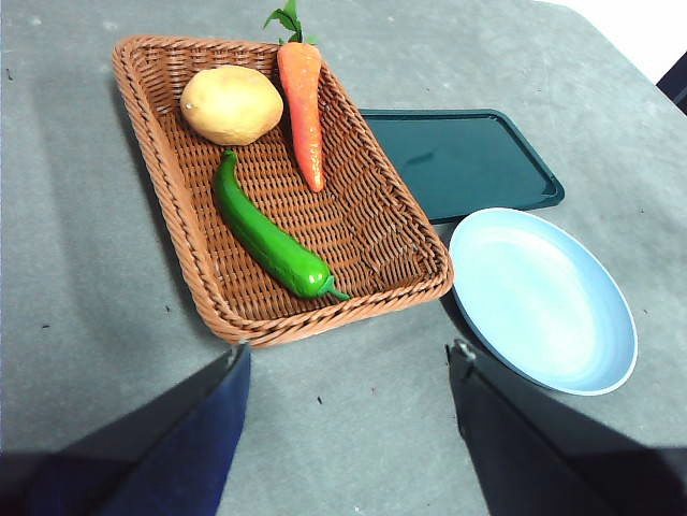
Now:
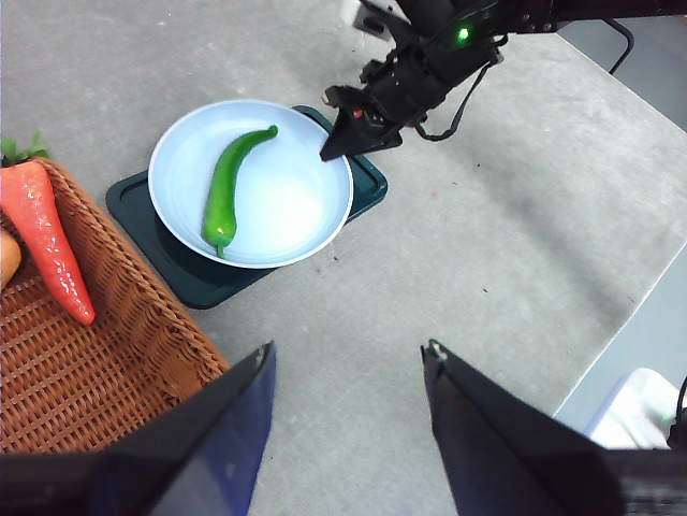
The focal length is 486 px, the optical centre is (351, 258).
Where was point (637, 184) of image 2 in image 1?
out of view
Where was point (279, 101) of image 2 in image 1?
[474, 100]
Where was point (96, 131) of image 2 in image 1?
[330, 67]
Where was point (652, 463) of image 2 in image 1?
on the gripper
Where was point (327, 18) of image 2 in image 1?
[518, 58]
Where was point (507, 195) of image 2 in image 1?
[664, 241]
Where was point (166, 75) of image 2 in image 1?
[389, 50]
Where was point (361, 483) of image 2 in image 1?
hidden
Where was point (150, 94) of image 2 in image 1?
[375, 58]
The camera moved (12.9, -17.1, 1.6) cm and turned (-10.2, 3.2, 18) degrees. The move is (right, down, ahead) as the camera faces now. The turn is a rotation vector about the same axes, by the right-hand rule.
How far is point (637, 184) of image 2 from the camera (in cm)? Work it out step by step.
In image 1: out of view, so can't triangulate
Estimated depth ≈ 68.0 cm
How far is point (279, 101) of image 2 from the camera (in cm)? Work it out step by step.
In image 1: (474, 100)
Lens distortion: small
Corrected for the turn = (474, 100) rotated by (10.2, -3.2, -18) degrees = (382, -29)
Disparity in y = -29 − 101 = -130 px
Pixels from centre = -29 − 258 = -287 px
Depth = (focal length × move down − pixels from centre × move ahead) / disparity = (486 × (-17.1) − (-287) × 1.6) / (-130) = (-8310.6 − (-459.2)) / (-130) = -7851.4 / (-130) = 60.4 cm
